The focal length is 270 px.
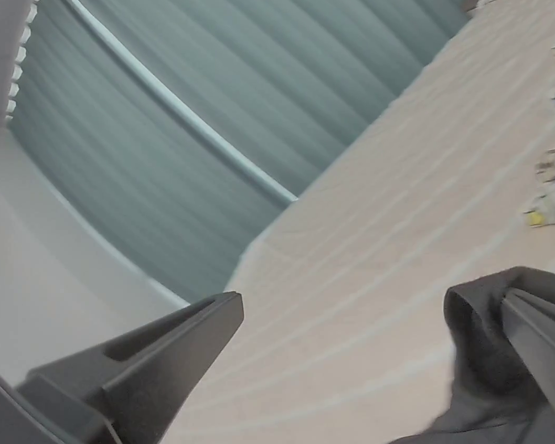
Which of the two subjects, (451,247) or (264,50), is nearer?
(451,247)

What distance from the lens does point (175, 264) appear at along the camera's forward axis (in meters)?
2.341

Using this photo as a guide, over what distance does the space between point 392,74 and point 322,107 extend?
40.6 centimetres

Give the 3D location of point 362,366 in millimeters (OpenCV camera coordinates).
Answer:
(93, 183, 317)

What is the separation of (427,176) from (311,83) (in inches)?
41.76

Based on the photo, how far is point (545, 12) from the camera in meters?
0.277

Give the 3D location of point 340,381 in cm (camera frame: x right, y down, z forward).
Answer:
(7.0, 21.0, 33.5)

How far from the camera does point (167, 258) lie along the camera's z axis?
7.607 ft

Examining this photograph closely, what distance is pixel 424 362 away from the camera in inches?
9.48

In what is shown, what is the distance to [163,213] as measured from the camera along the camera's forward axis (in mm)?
2043

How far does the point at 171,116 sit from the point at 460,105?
1598 millimetres

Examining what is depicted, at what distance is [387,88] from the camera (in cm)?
118.2

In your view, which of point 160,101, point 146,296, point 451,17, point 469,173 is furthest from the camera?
point 146,296

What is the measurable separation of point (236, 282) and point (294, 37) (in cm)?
119.0

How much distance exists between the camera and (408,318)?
29.4 cm

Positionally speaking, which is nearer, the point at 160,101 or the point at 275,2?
the point at 275,2

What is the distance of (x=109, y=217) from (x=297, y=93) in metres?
1.895

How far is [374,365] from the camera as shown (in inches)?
11.80

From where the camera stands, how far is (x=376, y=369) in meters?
0.292

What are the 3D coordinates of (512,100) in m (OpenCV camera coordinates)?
(0.370, -0.183, 0.295)

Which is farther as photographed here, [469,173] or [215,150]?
[215,150]

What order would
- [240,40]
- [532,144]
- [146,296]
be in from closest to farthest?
[532,144], [240,40], [146,296]

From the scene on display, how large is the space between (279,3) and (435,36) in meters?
0.815
